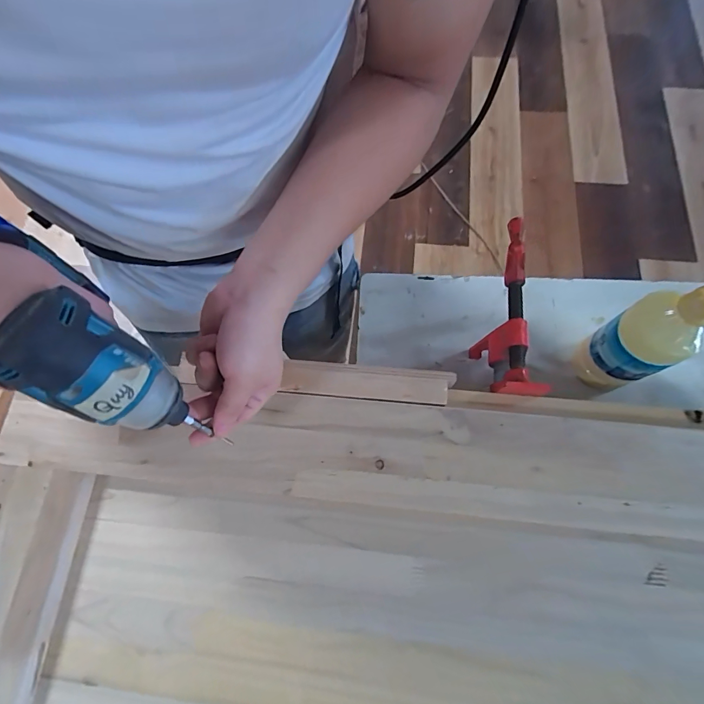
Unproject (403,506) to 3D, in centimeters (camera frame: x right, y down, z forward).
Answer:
(4.6, 14.3, 34.2)

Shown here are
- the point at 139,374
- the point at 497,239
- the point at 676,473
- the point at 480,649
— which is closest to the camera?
the point at 139,374

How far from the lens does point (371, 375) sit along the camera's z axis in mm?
382

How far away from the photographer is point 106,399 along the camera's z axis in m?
0.213

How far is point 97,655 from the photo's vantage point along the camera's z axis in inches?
12.32

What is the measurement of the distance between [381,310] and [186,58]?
36.6 cm

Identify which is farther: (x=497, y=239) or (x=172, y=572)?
(x=497, y=239)

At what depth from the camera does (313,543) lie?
340mm

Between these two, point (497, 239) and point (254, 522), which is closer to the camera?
point (254, 522)

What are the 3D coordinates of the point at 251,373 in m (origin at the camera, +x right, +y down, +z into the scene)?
(-0.076, 0.017, 0.281)

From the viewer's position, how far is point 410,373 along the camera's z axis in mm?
383

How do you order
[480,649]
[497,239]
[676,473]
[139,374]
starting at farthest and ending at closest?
[497,239], [676,473], [480,649], [139,374]

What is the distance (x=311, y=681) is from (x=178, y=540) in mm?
168

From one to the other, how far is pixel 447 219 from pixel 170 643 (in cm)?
148.3

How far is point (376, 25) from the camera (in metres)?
0.286

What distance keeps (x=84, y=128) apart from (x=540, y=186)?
170.7 centimetres

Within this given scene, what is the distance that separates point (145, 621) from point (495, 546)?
0.320 meters

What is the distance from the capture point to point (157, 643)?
315mm

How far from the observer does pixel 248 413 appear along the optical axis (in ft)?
1.046

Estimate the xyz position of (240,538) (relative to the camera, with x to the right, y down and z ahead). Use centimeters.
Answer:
(-10.6, 17.7, 34.4)

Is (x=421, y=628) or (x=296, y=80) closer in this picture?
(x=296, y=80)

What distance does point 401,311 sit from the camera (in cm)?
52.8

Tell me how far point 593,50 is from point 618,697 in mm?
2277
